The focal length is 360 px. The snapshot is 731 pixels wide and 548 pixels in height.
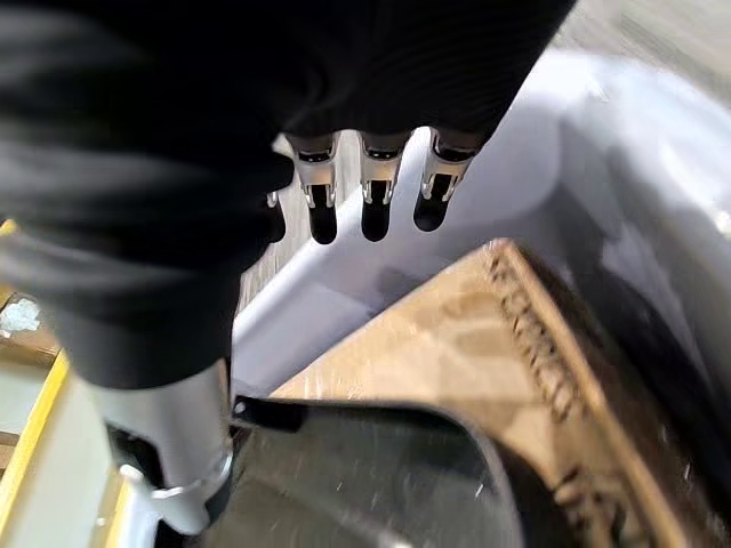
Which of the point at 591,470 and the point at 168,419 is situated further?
the point at 591,470

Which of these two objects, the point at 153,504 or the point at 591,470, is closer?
the point at 153,504

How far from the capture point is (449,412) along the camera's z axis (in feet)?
0.364

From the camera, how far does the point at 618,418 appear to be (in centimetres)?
10.6

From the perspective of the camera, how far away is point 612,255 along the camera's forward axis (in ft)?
0.498

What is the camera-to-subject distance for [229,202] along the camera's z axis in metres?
0.053

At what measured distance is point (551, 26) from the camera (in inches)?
2.38

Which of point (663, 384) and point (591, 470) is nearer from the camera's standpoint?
point (591, 470)

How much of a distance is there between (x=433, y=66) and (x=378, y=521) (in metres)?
0.150

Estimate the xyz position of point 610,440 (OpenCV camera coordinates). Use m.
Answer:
(0.074, 0.042, 0.102)

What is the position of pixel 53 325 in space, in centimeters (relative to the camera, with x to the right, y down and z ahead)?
(-4.5, 0.5, 5.5)

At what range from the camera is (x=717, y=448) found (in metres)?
0.117

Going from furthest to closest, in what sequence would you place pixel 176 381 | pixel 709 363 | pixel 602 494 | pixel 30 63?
pixel 709 363 > pixel 602 494 > pixel 176 381 > pixel 30 63

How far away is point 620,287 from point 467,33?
0.459 feet

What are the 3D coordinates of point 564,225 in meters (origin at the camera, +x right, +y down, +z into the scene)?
(0.103, -0.031, 0.172)

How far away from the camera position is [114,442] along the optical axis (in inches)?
2.76

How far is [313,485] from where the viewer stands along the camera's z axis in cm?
16.6

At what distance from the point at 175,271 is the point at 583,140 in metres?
0.160

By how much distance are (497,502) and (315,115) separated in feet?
0.381

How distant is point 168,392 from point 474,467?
0.098 m

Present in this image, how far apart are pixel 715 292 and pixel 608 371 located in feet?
0.123

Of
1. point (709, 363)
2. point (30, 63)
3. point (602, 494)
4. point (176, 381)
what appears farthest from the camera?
point (709, 363)

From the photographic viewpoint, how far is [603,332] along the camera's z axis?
14.2 centimetres
